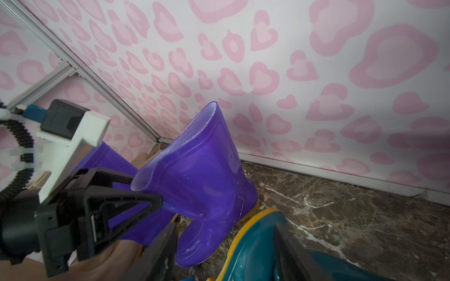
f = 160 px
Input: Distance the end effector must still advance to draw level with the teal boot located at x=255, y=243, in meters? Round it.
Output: Approximately 0.11 m.
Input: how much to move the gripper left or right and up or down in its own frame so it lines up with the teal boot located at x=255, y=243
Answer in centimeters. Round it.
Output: Go 6 cm right and 19 cm down.
